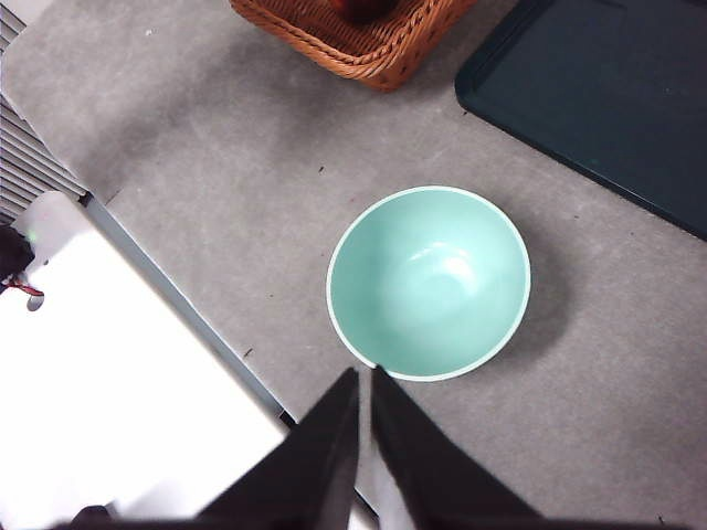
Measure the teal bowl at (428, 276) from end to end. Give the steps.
Real size ≈ 12.7 cm
Opposite edges: (327, 283), (529, 283)
Size in the image = 529 - 327 = 202 px
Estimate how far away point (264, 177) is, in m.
0.427
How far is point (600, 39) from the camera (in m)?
0.368
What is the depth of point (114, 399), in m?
0.394
